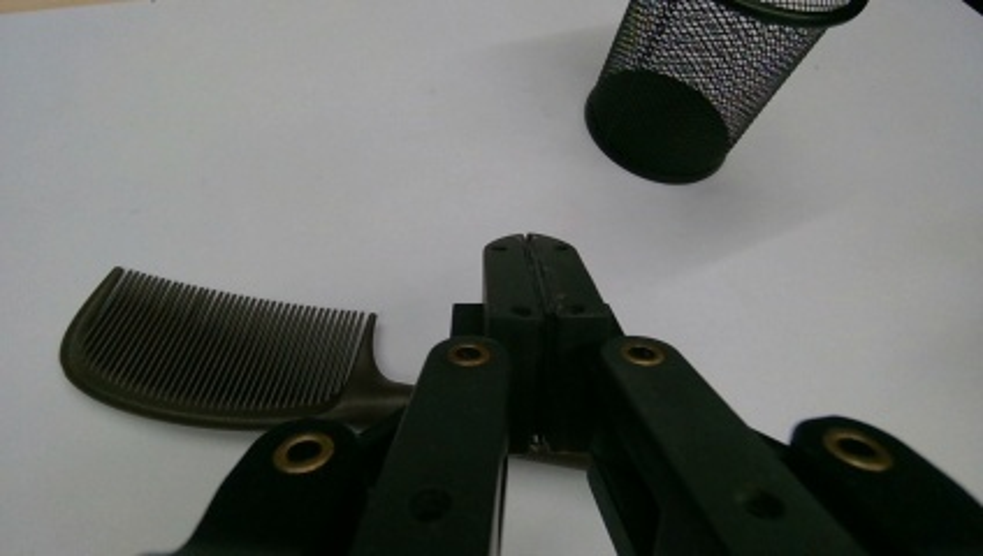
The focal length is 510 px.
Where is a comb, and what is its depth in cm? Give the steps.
Location: (195, 355)
Edge pixels: (225, 428), (249, 298)
Span in the image = √((249 - 225)² + (428 - 298)²) = 132 px
Physical span ≈ 5.1 cm
Depth = focal length × physical span / span in the image = 510 × 5.1 / 132 = 19.7 cm
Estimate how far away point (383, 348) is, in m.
0.20
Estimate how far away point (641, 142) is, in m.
0.25
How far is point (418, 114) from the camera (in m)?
0.27
